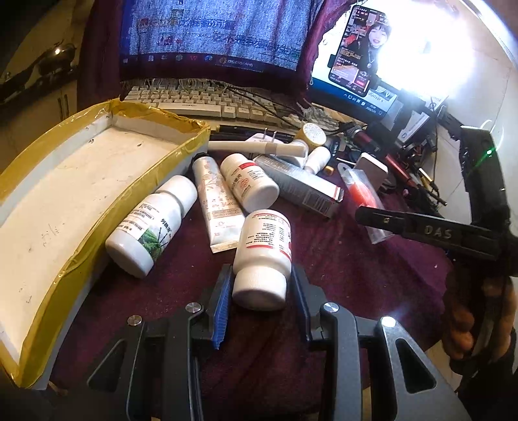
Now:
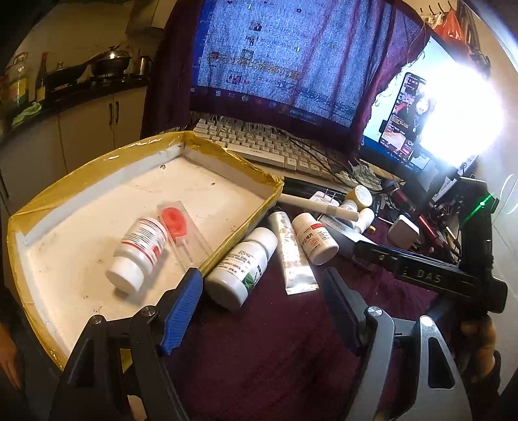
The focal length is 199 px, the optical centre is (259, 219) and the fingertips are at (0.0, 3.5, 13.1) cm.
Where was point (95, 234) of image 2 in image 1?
[28, 224]
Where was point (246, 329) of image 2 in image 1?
[160, 300]
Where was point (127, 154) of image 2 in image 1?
[54, 137]
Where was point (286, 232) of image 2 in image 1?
[210, 177]
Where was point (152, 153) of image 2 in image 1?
[78, 129]
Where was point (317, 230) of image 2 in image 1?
[246, 169]
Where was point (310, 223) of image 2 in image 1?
[239, 163]
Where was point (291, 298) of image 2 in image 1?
[218, 257]
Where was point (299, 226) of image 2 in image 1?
[227, 169]
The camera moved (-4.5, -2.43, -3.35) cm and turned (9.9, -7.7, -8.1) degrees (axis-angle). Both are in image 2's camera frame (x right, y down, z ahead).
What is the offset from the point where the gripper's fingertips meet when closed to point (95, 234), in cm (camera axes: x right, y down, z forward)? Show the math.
In image 1: (28, 224)
Lens distortion: too large to triangulate
Depth by eye ≈ 15.1 cm
Right of the camera ≈ -16.9 cm
Down from the camera ≈ 1.6 cm
Offset = (right, down, depth) - fingertips = (-16.9, 1.6, 15.1) - (0.0, 3.5, 13.1) = (-16.9, -1.9, 2.0) cm
Would the fingertips close on that exact spot? no
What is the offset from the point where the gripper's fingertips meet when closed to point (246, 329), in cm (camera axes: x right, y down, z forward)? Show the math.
In image 1: (160, 300)
Lens distortion: too large to triangulate
Depth by eye ≈ 14.0 cm
Right of the camera ≈ -1.1 cm
Down from the camera ≈ 8.7 cm
Offset = (right, down, depth) - fingertips = (-1.1, 8.7, 14.0) - (0.0, 3.5, 13.1) = (-1.1, 5.2, 0.9) cm
Would the fingertips close on that exact spot? no
